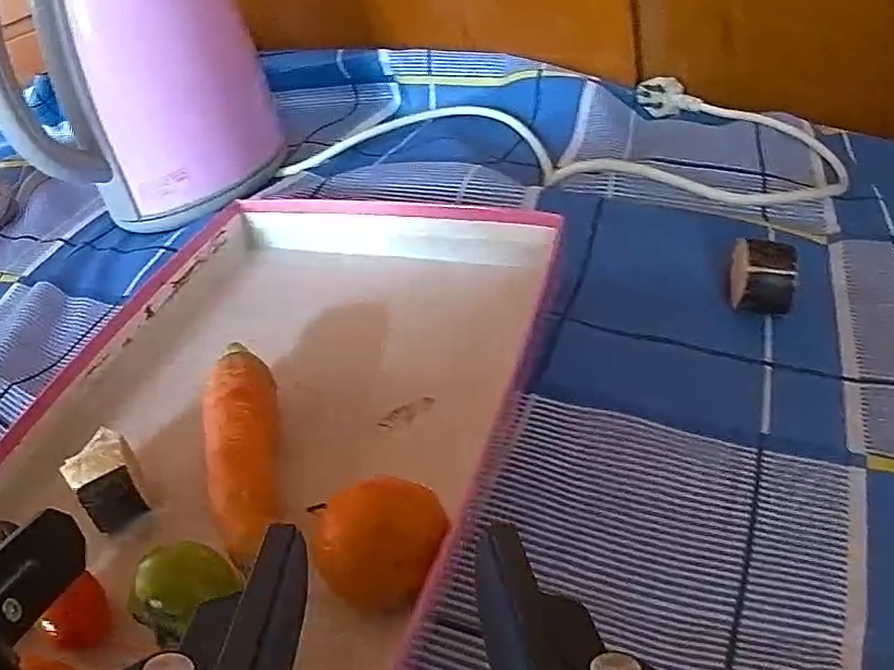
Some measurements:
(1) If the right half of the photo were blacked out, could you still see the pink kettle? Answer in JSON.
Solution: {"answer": "yes"}
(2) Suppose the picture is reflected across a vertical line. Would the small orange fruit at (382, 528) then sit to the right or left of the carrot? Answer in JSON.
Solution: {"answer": "left"}
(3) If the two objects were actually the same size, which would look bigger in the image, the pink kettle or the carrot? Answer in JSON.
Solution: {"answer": "the carrot"}
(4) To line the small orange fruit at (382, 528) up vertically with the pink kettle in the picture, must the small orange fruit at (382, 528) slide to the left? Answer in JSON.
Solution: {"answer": "yes"}
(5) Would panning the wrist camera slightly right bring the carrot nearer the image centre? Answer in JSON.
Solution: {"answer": "no"}
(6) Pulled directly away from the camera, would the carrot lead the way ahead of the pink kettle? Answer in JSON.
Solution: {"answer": "no"}
